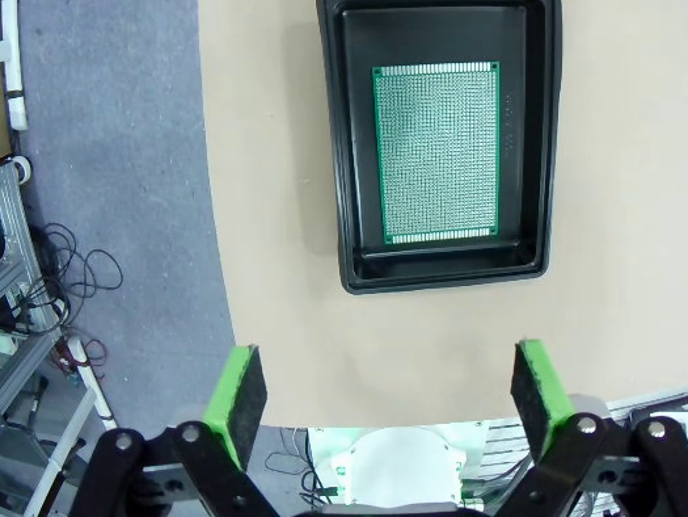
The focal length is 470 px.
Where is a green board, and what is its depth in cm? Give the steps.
Pixel: (435, 109)
Edge pixels: (435, 65), (446, 239)
Apparent size = sqrt((446 - 435)**2 + (239 - 65)**2) = 174 px
True size ~ 11.8 cm
Distance = focal length * true size / apparent size = 470 * 11.8 / 174 = 31.9 cm
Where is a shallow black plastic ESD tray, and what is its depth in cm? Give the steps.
Pixel: (378, 24)
Edge pixels: (331, 139), (556, 122)
Apparent size = sqrt((556 - 331)**2 + (139 - 122)**2) = 226 px
True size ~ 13.4 cm
Distance = focal length * true size / apparent size = 470 * 13.4 / 226 = 27.9 cm
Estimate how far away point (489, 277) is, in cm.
30.9
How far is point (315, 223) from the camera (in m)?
0.317
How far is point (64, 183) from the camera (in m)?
1.168
